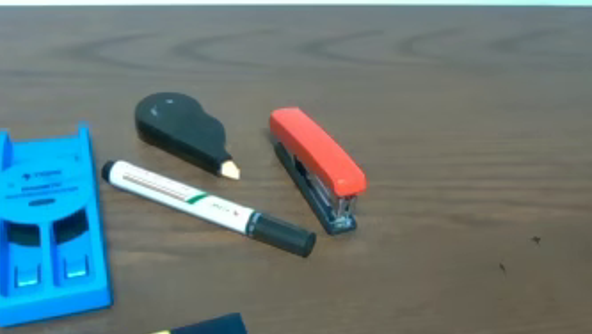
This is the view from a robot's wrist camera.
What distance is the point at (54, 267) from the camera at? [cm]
It's about 28.4 cm away.
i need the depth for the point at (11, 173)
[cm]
32.6 cm.
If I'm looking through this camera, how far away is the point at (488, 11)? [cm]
Its depth is about 64.8 cm.
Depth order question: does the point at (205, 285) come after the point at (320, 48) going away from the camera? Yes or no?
no
